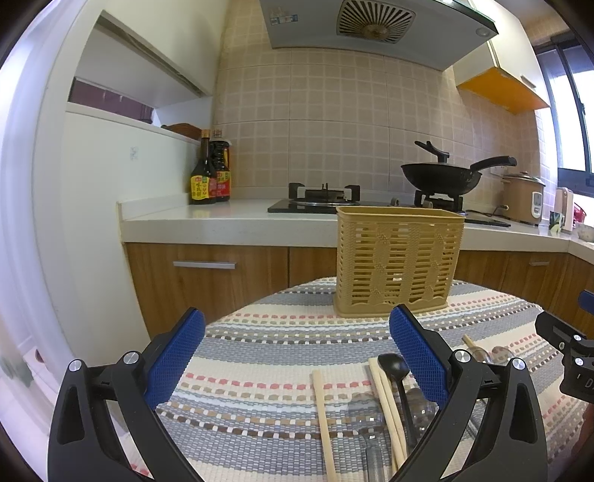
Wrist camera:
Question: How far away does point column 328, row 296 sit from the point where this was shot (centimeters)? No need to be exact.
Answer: 37 centimeters

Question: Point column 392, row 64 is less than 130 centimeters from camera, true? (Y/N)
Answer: Y

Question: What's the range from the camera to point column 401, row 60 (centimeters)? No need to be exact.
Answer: 80 centimeters

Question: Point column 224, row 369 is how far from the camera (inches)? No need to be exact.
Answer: 8 inches

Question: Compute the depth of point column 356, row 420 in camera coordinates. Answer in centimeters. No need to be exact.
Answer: 15 centimeters

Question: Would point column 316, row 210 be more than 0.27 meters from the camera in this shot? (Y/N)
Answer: Y

